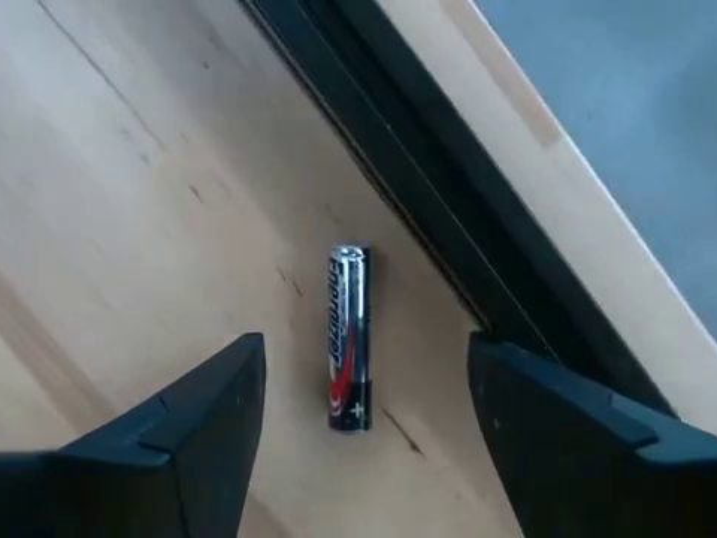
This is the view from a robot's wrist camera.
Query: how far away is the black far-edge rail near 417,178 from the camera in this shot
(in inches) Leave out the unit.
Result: 4.2
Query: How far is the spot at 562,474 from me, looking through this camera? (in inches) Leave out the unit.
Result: 2.9
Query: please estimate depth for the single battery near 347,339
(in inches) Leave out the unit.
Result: 4.4
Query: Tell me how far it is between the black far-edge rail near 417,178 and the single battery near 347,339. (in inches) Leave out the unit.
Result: 1.5
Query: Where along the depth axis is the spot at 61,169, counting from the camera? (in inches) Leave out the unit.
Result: 4.3
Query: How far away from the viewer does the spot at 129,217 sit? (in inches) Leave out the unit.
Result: 4.4
